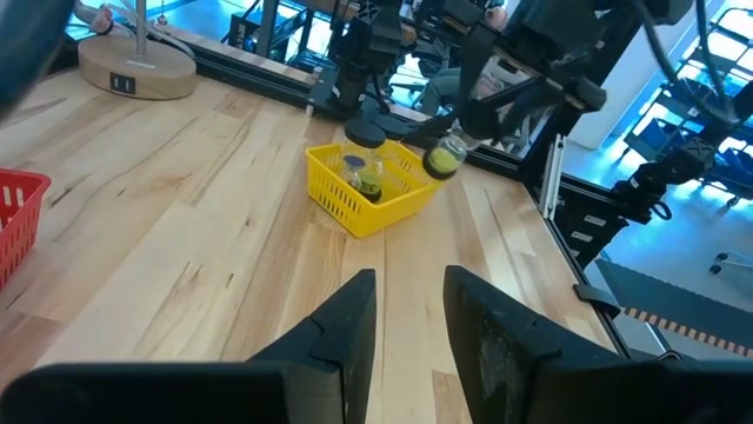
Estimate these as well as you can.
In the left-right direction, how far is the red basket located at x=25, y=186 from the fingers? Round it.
Left: 26 cm.
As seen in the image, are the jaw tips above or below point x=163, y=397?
Above.
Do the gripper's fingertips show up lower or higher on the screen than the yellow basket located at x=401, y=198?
Lower.
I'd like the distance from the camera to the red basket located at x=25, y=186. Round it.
Roughly 26 cm.
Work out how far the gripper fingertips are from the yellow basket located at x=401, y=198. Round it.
Roughly 30 cm.
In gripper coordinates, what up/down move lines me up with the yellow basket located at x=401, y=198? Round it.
Down: 7 cm.
